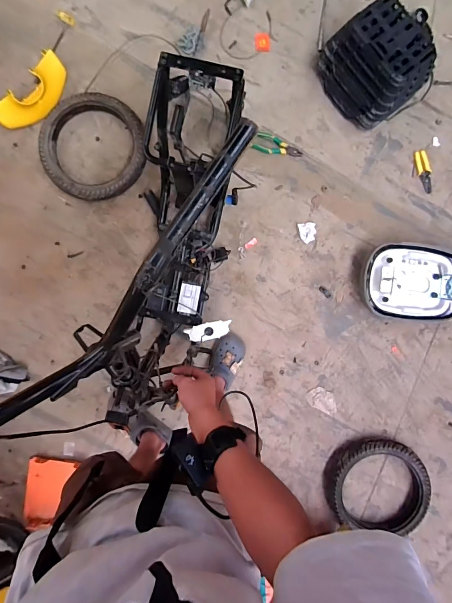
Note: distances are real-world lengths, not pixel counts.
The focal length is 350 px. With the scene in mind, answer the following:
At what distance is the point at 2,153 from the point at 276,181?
1.001 metres

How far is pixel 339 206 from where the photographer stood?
1.315 meters

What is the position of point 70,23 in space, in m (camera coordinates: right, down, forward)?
(-0.567, -1.011, 1.264)

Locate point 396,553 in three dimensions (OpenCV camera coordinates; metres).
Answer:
(0.159, 0.236, 0.325)

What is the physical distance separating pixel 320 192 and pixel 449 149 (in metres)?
0.516

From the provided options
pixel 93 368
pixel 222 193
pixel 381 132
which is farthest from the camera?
pixel 381 132

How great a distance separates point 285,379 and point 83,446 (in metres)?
0.772

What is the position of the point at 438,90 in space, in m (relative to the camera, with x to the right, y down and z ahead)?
(0.804, -0.800, 1.317)

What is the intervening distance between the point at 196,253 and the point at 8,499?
3.580ft

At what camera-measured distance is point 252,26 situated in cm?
128.3

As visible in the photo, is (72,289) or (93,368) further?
(72,289)

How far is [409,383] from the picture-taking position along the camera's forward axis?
4.412ft

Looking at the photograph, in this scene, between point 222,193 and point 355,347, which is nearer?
point 222,193

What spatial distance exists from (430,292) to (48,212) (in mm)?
1433

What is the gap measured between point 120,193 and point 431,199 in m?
1.163

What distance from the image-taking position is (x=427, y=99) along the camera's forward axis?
1322mm

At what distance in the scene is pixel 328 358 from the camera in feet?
4.306

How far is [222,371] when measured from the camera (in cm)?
119.1

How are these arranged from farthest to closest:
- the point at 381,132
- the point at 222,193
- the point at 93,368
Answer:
the point at 381,132
the point at 222,193
the point at 93,368

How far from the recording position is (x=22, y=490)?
1.232 metres

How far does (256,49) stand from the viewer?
1.287 metres

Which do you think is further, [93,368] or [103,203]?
[103,203]

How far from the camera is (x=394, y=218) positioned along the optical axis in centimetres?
134.2
